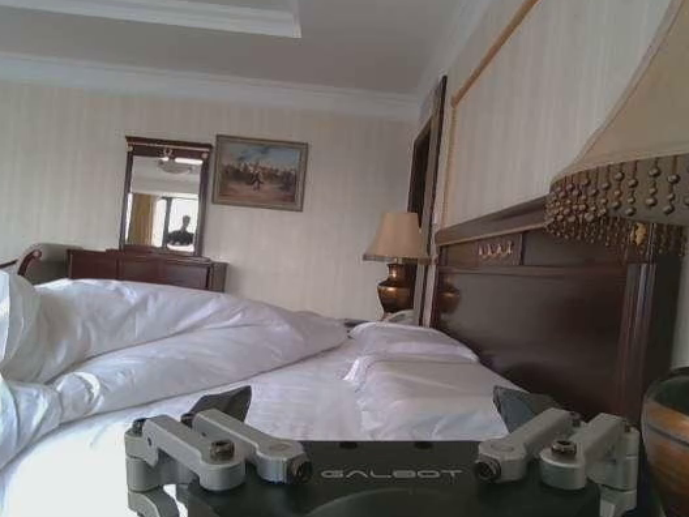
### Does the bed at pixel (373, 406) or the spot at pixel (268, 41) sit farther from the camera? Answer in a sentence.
I'd go with the spot at pixel (268, 41).

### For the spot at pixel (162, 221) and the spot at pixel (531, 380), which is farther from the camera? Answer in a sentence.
The spot at pixel (162, 221) is the farther one.

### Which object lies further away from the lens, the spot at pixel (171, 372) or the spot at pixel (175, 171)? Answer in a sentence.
That's the spot at pixel (175, 171).

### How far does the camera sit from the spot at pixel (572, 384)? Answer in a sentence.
The spot at pixel (572, 384) sits about 1.18 m away.

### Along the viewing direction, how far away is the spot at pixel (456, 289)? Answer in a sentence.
It's about 2.38 m away.

